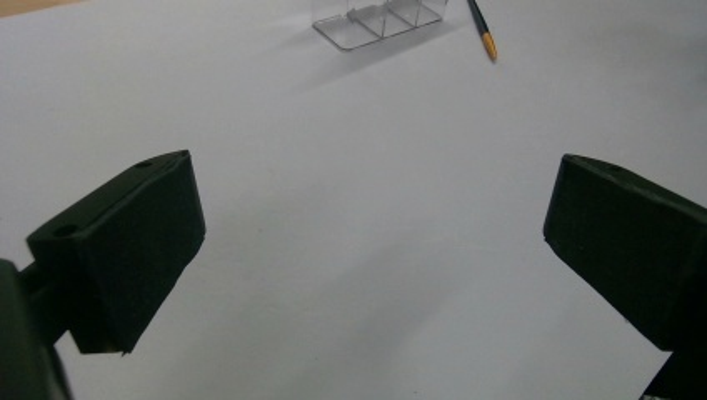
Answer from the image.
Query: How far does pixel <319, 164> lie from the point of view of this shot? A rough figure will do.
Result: 24 centimetres
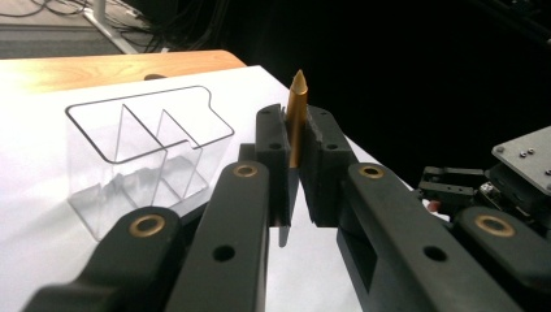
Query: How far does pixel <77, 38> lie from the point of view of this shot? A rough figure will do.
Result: 147 centimetres
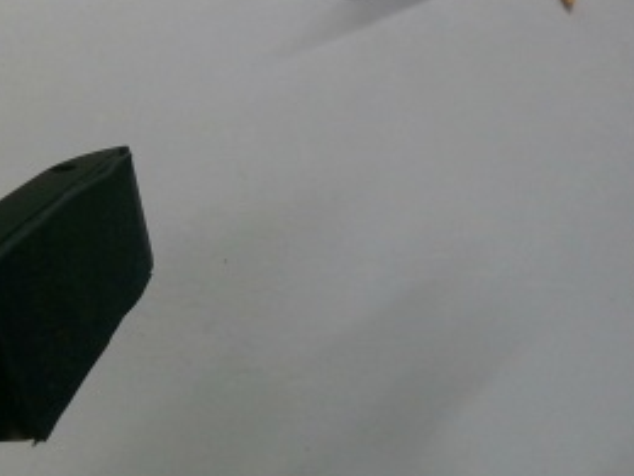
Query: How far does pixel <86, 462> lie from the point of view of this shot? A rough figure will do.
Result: 17 centimetres
